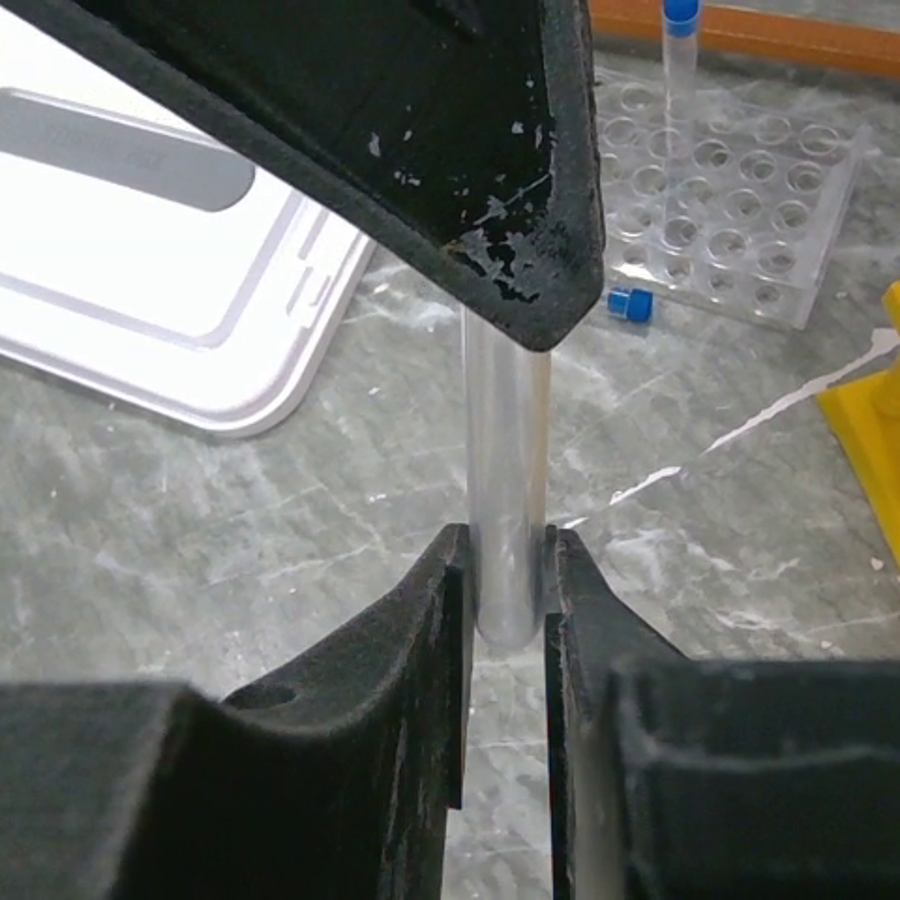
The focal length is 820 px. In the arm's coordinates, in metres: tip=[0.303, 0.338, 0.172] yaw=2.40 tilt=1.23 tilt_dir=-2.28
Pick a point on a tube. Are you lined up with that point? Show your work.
Tube: pixel (505, 370)
Going straight down, the gripper lands at: (513, 548)
Offset right in the image ≈ 0.005 m
Offset up in the image ≈ 0.015 m
Image right, in the arm's axes = (cos(yaw), sin(yaw)) = (cos(2.40), sin(2.40)) = (-0.737, 0.675)
Image up, in the arm's axes = (-sin(yaw), cos(yaw)) = (-0.675, -0.737)
Move = offset right × image right + offset up × image up = 0.005 × (-0.737, 0.675) + 0.015 × (-0.675, -0.737) = (-0.014, -0.008) m
Target = tip + move = (0.303, 0.338) + (-0.014, -0.008) = (0.289, 0.330) m
Length of the move = √((-0.014)² + (-0.008)²) = 0.016 m
Lined up (within 0.02 m)? 0.016 < 0.02, so yes
